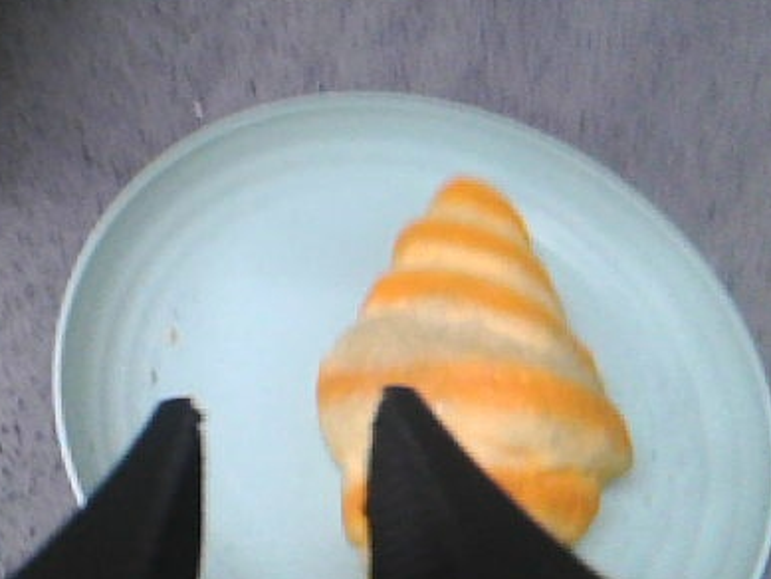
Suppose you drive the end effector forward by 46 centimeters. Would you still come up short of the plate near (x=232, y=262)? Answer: nope
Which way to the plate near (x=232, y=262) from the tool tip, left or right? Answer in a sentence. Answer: Compared with the jaws, the plate near (x=232, y=262) is off to the left.
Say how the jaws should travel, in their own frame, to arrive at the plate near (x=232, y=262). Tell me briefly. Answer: Go 1.8 centimeters left, 5.6 centimeters down and 18.7 centimeters forward.
